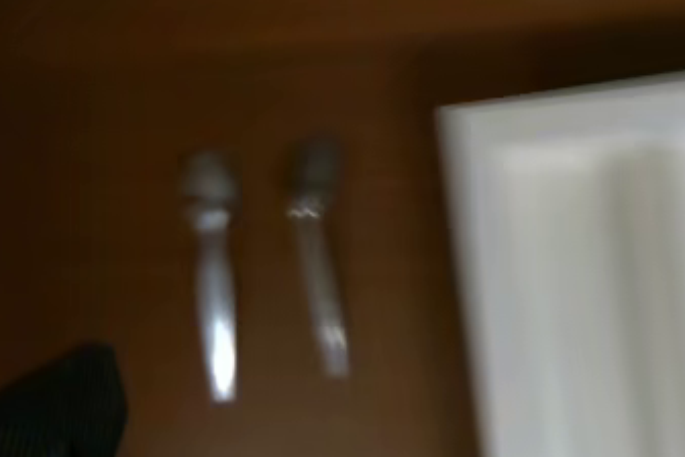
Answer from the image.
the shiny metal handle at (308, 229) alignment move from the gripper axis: 7.1 cm left, 13.0 cm down
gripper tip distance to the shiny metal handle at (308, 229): 27.6 cm
